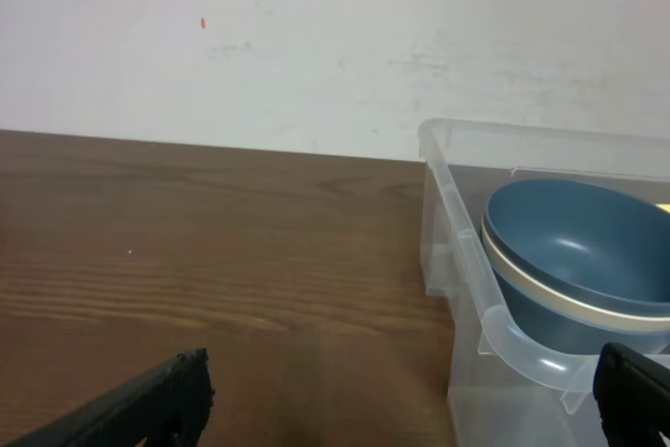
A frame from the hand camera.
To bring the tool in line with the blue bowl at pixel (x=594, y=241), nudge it right.
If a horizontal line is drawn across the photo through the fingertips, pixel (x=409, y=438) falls below it.
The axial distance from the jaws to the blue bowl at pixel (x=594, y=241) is 24.2 cm.
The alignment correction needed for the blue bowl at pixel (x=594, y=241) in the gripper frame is 17.7 cm right and 9.8 cm down.
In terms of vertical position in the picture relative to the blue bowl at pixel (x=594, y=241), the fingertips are further down.
